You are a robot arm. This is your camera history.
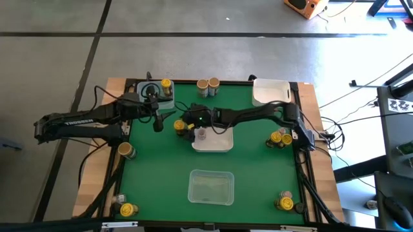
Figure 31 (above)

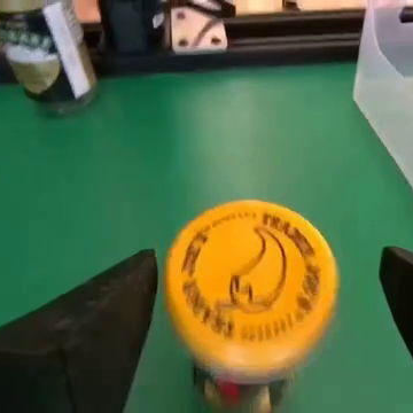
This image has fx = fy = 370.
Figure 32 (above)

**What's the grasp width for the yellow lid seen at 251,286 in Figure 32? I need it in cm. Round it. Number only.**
5

